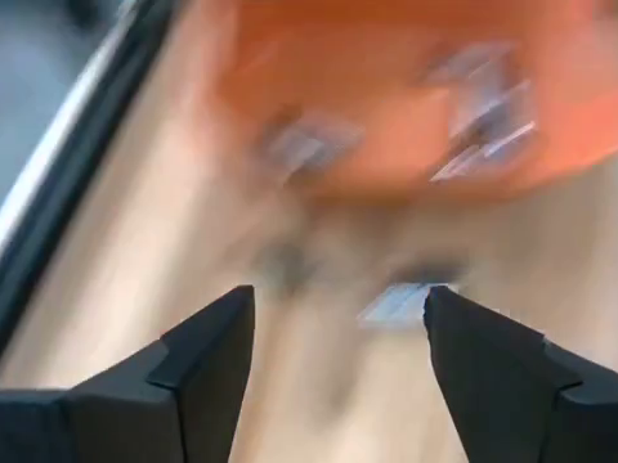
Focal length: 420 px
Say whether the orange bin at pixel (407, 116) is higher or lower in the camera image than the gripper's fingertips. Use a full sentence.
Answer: In the camera image, the orange bin at pixel (407, 116) appears higher than the gripper's fingertips.
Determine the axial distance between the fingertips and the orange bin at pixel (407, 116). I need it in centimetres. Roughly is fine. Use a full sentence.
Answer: The orange bin at pixel (407, 116) lies ahead of the gripper tips, along the gripper axis, by 18 centimetres.
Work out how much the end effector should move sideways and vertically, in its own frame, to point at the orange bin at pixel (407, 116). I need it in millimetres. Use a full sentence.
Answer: The sideways and vertical offset from the gripper's axis to the orange bin at pixel (407, 116) is 54 millimetres to the right and 36 millimetres up.
